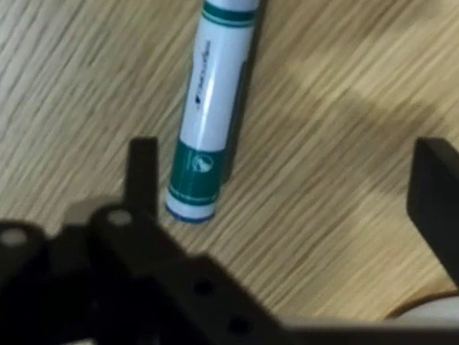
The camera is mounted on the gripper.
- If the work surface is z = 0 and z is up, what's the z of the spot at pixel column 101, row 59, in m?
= 0.000
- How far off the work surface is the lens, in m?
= 0.200
